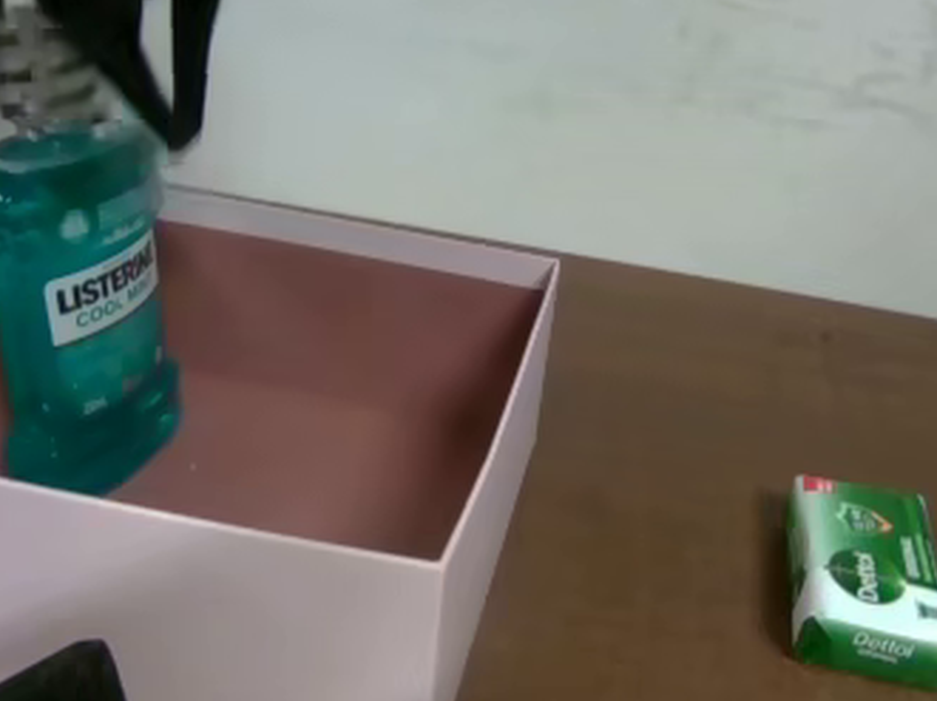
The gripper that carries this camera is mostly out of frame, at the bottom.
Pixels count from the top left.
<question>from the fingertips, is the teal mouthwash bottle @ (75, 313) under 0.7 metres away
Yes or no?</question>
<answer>Yes.</answer>
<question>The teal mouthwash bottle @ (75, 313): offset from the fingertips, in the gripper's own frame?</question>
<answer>Left 0.166 metres, down 0.044 metres, forward 0.212 metres.</answer>
